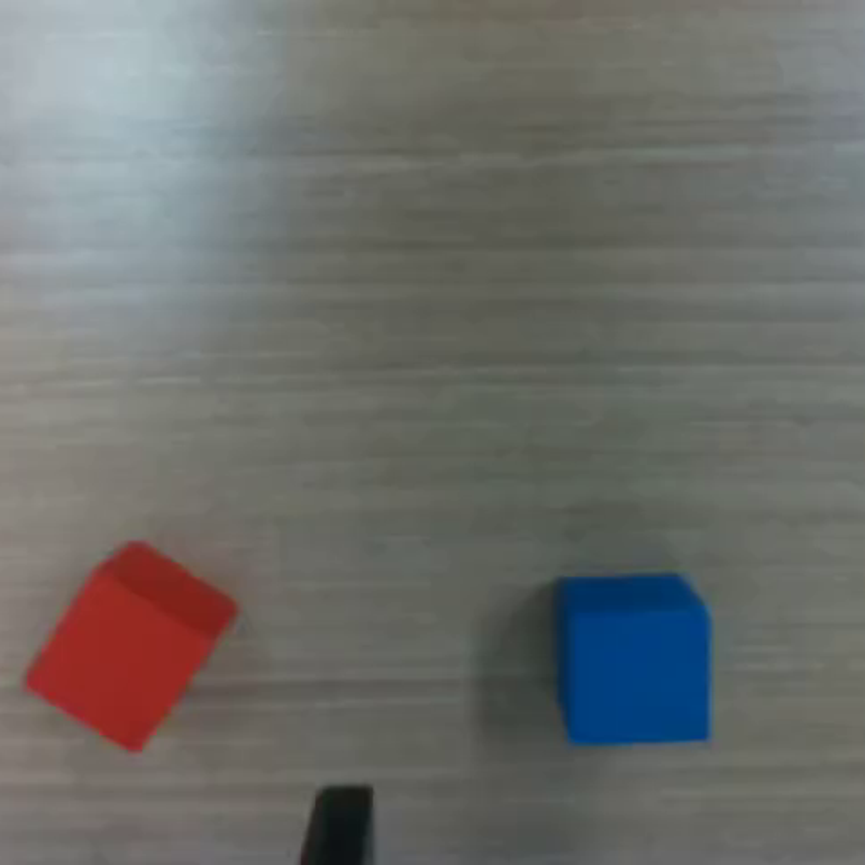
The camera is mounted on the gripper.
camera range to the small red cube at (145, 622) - 7.8 inches
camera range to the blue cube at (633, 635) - 7.9 inches
